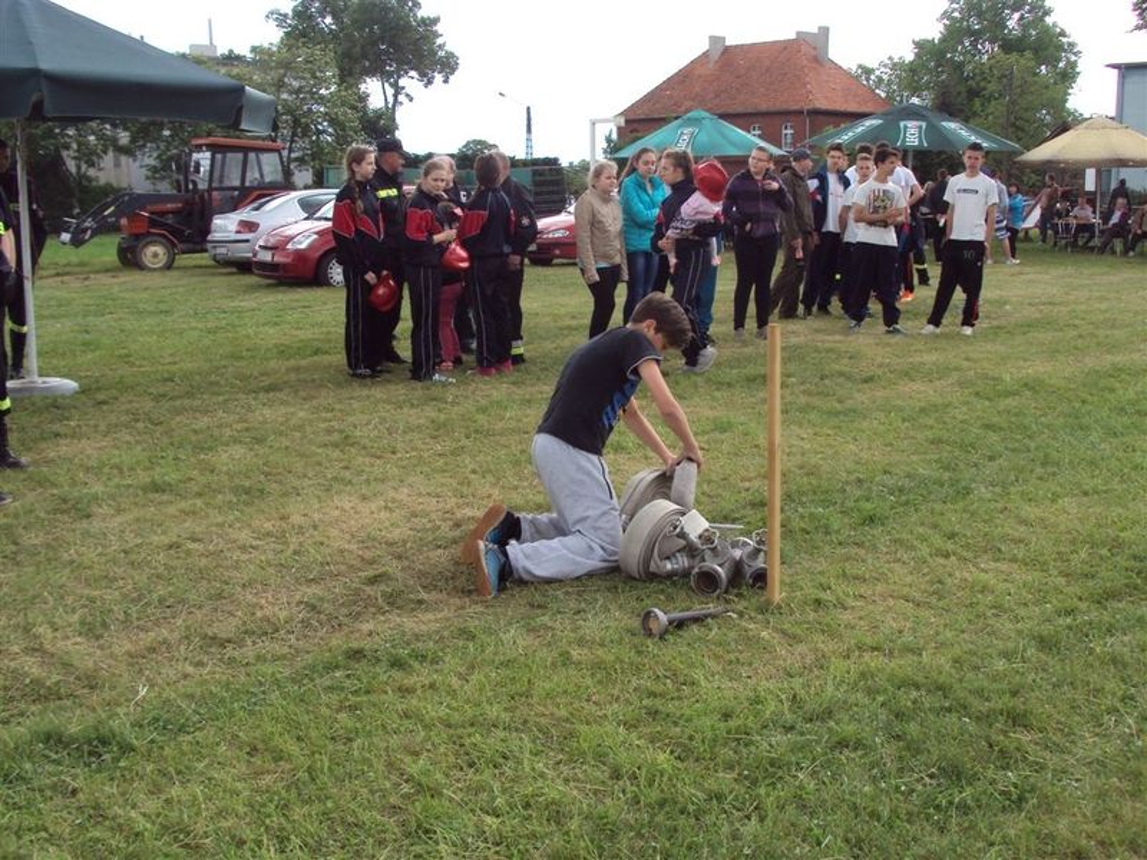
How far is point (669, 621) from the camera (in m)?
4.176
